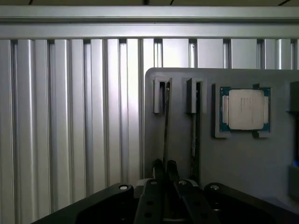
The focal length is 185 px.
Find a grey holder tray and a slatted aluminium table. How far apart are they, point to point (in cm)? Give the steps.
Grey holder tray: pixel (233, 163), depth ≈ 20.4 cm
Slatted aluminium table: pixel (70, 117), depth ≈ 20.6 cm
Gap across the image ≈ 19.0 cm
Depth gap = 20.6 - 20.4 = 0.2 cm
Total distance = √(gap across the image² + depth gap²) = √(19.0² + 0.2²) = 19.0 cm
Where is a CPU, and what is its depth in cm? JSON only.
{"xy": [244, 109], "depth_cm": 19.1}
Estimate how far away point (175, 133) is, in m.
0.202
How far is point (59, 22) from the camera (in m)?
0.207
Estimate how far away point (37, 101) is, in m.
0.204
